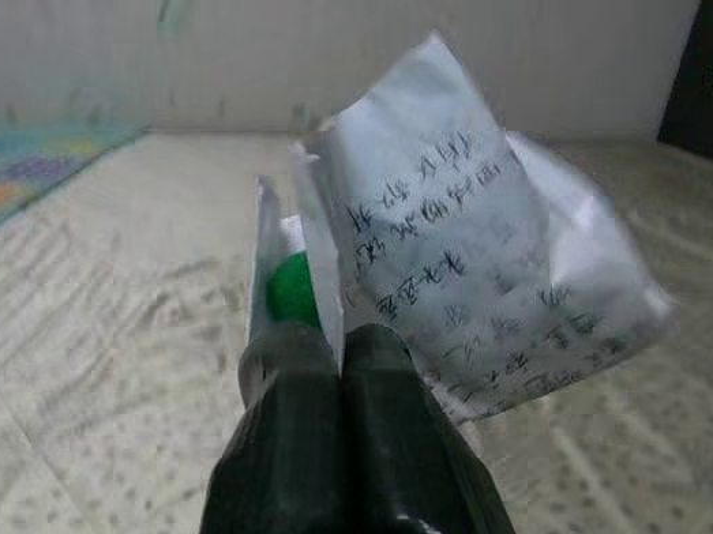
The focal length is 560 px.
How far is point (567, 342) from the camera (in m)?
0.11
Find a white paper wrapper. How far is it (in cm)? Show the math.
Pixel: (453, 234)
Edge pixels: (337, 116), (564, 385)
Size in the image = √((564 − 337)² + (385 − 116)²) = 352 px
True size ≈ 7.3 cm
Depth = focal length × true size ÷ size in the image = 560 × 7.3 ÷ 352 = 11.6 cm
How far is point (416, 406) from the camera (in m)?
0.07
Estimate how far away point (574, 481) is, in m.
0.34
